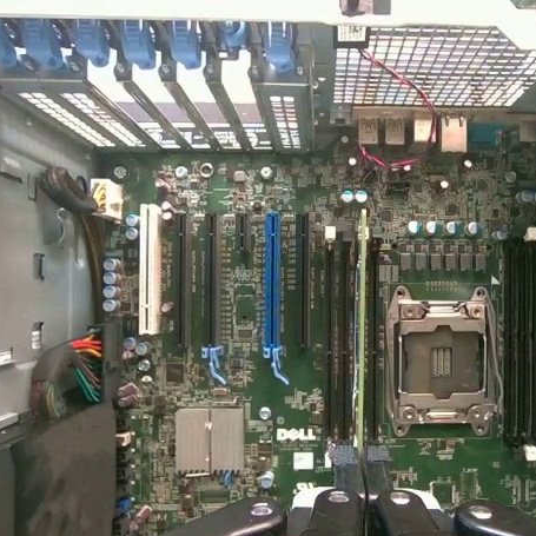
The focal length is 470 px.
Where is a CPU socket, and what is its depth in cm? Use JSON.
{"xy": [437, 338], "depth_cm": 31.9}
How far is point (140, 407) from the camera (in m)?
0.314
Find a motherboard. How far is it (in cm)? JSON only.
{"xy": [311, 303], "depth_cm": 31.8}
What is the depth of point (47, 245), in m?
0.264
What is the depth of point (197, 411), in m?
0.309
